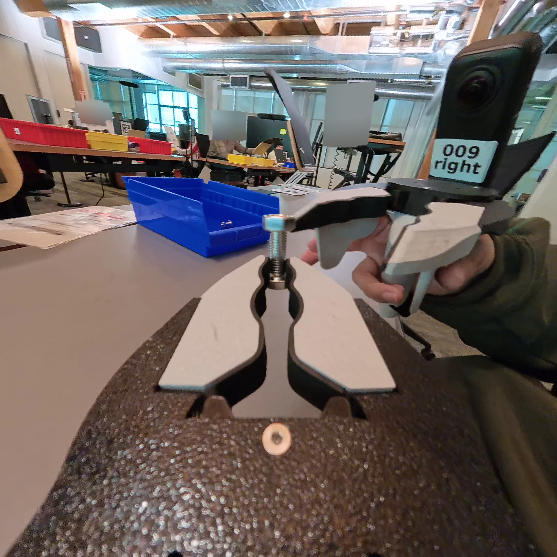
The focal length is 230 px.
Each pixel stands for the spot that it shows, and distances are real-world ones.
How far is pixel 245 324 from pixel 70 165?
2003 mm

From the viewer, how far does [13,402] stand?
17.1 cm

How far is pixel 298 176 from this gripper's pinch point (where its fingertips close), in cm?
130.6

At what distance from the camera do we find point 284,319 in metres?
0.302

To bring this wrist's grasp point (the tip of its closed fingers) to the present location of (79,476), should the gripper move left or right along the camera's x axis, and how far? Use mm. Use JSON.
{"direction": "left", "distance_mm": 40}

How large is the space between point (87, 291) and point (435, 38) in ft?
18.275

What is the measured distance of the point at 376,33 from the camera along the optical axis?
400.2 cm

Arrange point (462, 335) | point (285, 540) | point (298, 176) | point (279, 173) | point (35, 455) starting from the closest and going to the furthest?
point (285, 540)
point (35, 455)
point (462, 335)
point (298, 176)
point (279, 173)

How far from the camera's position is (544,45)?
288.5 centimetres

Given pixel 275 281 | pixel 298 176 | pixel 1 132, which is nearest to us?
pixel 275 281

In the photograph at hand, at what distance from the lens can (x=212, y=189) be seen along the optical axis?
25.57 inches

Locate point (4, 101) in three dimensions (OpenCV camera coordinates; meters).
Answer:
(-2.220, -1.433, 1.894)

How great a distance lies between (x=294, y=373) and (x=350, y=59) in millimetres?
6420

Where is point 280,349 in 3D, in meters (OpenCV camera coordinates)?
(0.003, 0.077, 0.254)

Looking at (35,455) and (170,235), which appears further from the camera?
(170,235)

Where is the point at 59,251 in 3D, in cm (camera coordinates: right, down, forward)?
(-36.1, -4.4, 38.6)

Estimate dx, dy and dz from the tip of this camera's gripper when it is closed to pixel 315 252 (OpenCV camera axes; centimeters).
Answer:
(3.3, -1.2, 5.9)

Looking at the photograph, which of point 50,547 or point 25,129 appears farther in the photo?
point 25,129

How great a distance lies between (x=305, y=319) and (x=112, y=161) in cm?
222.1

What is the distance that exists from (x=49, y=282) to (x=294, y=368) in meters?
0.389

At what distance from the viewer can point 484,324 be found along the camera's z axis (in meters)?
0.224

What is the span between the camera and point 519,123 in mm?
4522

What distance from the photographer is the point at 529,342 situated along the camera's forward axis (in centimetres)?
21.6

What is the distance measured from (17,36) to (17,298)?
27.595 ft

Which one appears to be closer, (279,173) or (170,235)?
(170,235)

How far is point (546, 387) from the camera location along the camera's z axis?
0.776ft

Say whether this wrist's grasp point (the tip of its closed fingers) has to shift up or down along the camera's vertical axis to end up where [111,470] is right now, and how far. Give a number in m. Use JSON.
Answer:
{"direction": "down", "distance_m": 0.047}
